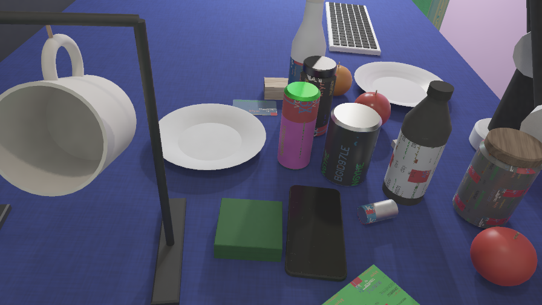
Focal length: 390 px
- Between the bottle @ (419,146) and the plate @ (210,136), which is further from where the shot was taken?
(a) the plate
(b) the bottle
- (a)
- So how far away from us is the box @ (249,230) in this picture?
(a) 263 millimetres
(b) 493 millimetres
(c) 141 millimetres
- (b)
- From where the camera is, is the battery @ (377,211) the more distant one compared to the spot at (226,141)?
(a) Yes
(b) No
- (b)
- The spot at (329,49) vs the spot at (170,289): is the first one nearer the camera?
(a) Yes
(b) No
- (b)
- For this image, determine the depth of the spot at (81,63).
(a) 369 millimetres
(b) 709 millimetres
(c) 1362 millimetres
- (a)
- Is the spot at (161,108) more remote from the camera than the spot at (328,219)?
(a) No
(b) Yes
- (b)
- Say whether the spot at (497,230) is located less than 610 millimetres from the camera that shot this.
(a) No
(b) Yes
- (b)
